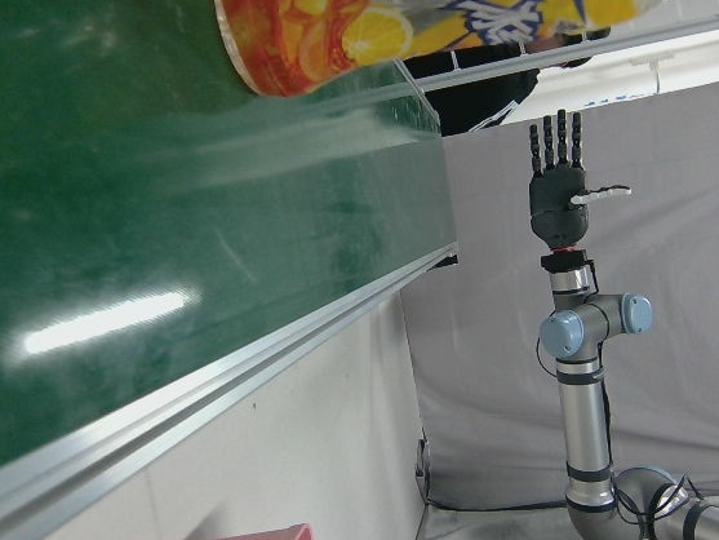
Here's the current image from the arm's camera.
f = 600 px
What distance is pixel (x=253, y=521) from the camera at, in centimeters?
It's about 65.4 cm away.

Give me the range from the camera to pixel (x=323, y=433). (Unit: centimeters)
About 89.3 cm.

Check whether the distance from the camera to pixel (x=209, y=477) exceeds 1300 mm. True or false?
False.

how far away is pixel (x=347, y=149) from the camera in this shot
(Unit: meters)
Estimated at 0.452 m.

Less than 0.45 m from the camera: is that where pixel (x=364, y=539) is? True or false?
False.

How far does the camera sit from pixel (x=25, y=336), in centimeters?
13.5 cm from the camera.

